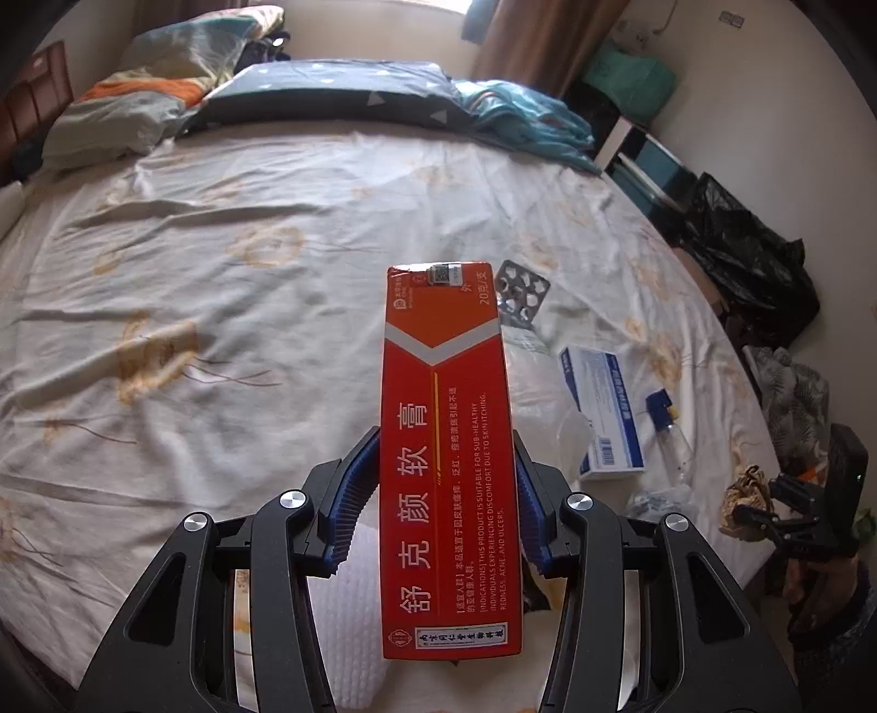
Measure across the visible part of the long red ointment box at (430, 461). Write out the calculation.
Real size ≈ 4.1 cm
Endpoints: (379, 463), (513, 459)
Apparent size = √((513 − 379)² + (463 − 459)²) = 134 px
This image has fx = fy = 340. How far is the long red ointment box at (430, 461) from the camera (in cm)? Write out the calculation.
Depth = focal length × real size ÷ apparent size = 340 × 4.1 ÷ 134 = 10.4 cm
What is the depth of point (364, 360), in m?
0.28
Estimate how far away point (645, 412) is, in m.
0.32
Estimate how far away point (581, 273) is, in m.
0.43
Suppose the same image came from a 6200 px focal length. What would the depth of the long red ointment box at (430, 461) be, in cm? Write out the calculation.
Depth = focal length × real size ÷ apparent size = 6200 × 4.1 ÷ 134 = 189.7 cm
